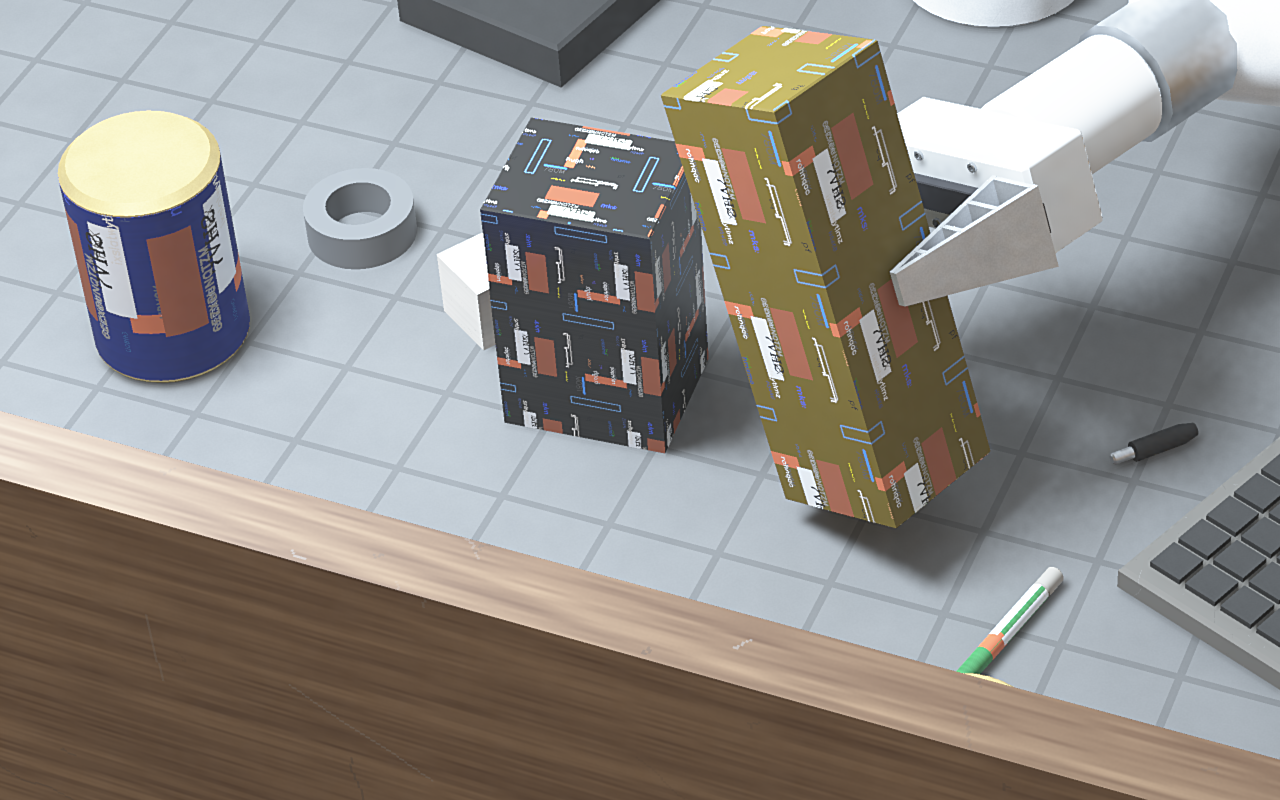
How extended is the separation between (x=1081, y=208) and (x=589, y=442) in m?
0.253

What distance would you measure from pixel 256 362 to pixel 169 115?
0.125m

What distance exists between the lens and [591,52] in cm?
175.7

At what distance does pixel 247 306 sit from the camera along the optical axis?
1.619 m

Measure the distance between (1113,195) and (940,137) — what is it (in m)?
0.201

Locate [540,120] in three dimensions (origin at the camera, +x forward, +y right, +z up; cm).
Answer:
(152.2, -4.4, 12.4)

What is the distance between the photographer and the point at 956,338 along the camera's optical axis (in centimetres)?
146.3

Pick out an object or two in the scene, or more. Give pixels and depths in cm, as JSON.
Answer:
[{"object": "plug", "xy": [1156, 443], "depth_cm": 152.5}]

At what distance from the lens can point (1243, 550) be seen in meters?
1.463

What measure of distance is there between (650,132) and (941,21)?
17.1 centimetres

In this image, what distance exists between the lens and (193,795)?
854 millimetres

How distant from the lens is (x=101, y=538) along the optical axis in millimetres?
797

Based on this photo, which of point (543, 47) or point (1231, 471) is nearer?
point (1231, 471)

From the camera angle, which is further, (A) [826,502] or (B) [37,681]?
(A) [826,502]

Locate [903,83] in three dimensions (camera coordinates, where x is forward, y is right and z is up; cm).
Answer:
(173.5, 13.4, 16.1)

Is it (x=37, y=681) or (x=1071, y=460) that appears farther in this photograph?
(x=1071, y=460)

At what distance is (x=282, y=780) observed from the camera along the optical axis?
0.834 m

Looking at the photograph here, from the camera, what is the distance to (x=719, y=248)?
56.76 inches
